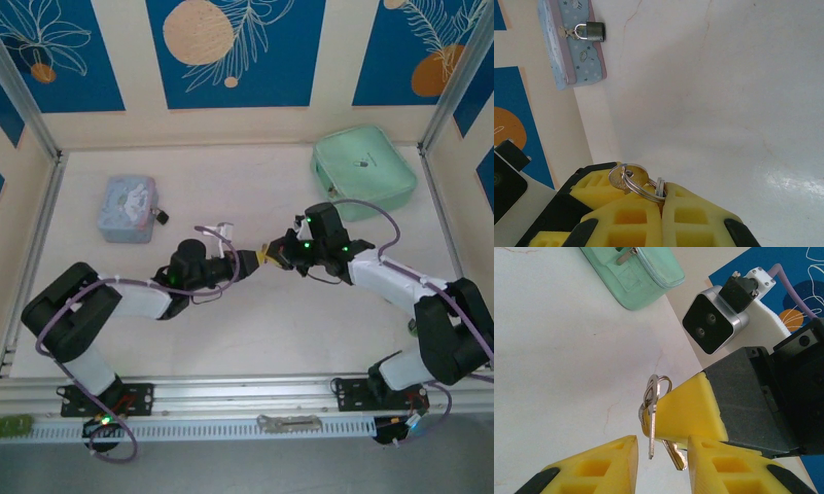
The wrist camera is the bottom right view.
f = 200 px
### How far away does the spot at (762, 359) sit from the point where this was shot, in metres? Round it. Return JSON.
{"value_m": 0.13}

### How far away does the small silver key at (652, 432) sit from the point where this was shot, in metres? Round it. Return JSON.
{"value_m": 0.10}

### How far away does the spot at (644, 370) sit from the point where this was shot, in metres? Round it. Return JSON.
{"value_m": 0.34}

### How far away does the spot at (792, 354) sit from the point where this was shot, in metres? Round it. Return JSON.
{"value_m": 0.12}

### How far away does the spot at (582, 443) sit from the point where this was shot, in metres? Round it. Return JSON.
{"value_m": 0.20}

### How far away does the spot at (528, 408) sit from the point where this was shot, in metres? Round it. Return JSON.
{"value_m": 0.17}

